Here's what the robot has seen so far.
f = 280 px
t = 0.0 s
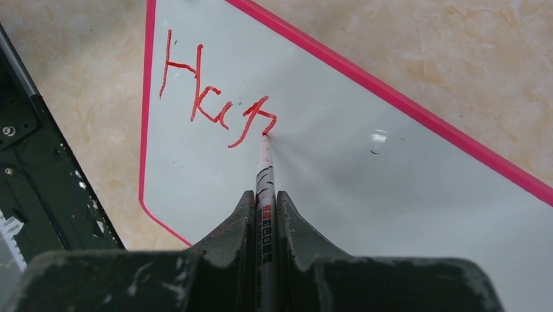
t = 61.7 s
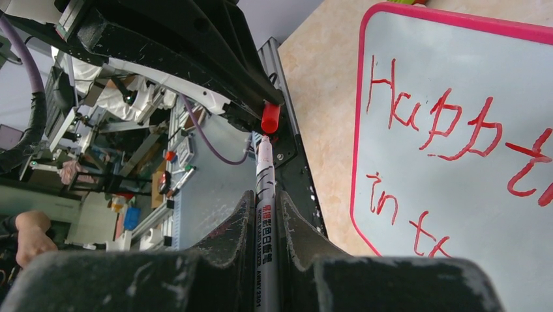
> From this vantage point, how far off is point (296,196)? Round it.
52 centimeters
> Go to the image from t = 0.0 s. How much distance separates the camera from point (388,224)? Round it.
19 centimeters
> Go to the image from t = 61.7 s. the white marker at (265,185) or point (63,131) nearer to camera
the white marker at (265,185)
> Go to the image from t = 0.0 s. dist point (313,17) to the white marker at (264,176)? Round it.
30 centimeters
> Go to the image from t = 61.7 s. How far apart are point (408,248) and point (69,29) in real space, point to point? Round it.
32 centimeters
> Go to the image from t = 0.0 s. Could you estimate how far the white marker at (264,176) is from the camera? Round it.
15 centimeters
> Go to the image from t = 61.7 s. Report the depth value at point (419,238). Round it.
26 centimeters
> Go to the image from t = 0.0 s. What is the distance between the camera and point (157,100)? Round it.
22 centimeters
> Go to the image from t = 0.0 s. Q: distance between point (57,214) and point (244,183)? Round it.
31 centimeters
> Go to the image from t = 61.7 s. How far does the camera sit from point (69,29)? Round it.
14 centimeters
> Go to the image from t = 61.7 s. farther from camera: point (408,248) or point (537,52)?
point (408,248)
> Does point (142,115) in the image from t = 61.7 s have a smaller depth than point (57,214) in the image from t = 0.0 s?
nope
